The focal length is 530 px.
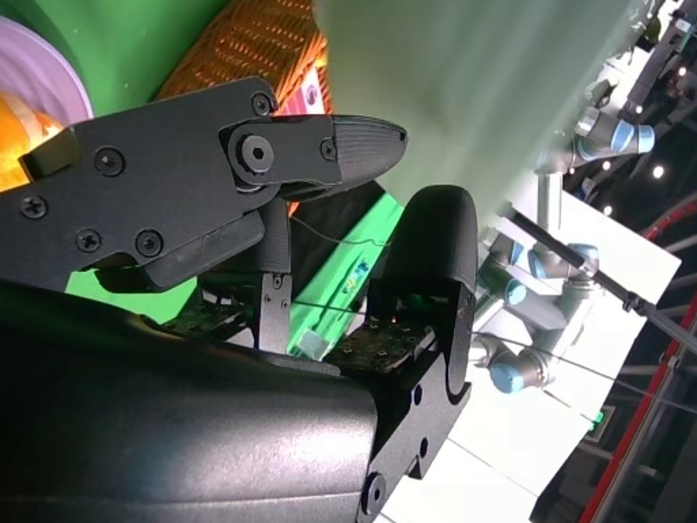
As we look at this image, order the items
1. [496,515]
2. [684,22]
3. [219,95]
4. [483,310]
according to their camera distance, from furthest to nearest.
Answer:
[684,22] > [496,515] > [483,310] > [219,95]

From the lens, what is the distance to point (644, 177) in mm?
5703

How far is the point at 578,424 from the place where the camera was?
2020 millimetres

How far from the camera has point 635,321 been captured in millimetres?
1965

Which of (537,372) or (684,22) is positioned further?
(684,22)

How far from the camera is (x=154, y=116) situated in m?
0.103

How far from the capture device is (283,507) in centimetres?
8.5

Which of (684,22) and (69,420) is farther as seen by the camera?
(684,22)

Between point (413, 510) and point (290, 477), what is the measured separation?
2.129 meters

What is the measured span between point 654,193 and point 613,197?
0.437m

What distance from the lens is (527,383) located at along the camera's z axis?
5.835 feet

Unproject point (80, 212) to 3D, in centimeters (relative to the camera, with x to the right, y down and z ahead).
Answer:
(-4.7, -0.9, 9.4)

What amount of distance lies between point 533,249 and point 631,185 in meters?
4.841

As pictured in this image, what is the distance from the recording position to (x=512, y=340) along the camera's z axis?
1882mm

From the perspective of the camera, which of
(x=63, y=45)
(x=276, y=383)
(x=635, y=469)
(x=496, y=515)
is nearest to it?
(x=276, y=383)

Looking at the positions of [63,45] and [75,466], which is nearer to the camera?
[75,466]

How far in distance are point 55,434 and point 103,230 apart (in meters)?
0.044

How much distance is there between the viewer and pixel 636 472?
3.739 m

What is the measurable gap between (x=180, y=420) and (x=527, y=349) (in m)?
1.901

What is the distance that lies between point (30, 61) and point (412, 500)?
2053mm

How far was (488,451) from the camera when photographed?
2.072 m

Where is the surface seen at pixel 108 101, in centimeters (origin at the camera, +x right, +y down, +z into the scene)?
(-14.7, -9.9, 33.0)

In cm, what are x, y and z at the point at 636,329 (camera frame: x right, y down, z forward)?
(112.9, 26.6, 196.8)
